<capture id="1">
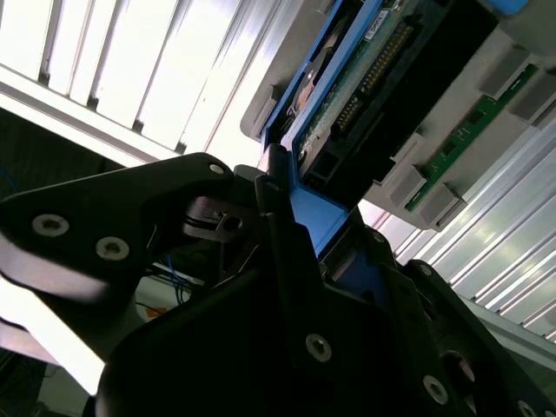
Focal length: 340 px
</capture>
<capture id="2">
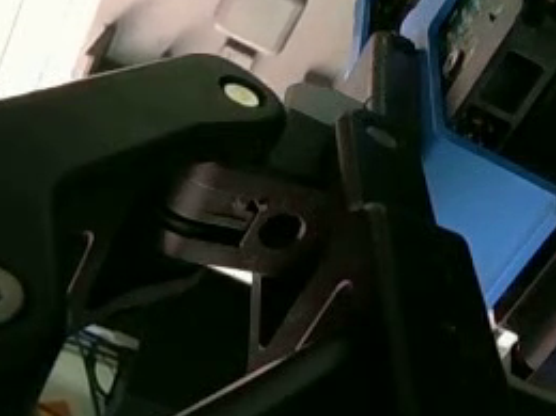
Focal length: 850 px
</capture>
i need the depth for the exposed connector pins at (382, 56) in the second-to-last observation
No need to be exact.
110 millimetres.
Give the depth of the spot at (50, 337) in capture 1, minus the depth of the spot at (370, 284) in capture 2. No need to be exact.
-23 millimetres.
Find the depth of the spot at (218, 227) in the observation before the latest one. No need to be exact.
108 millimetres.
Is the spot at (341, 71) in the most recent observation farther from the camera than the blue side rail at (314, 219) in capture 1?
Yep.
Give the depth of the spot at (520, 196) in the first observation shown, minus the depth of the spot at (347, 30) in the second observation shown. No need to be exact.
-143 millimetres.
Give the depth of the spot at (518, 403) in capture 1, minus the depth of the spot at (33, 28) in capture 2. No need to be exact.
-417 millimetres.
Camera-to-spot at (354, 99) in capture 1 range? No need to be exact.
118 millimetres.
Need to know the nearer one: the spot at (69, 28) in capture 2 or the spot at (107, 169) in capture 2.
The spot at (107, 169) in capture 2.
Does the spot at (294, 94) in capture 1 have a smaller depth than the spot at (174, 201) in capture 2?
Nope.
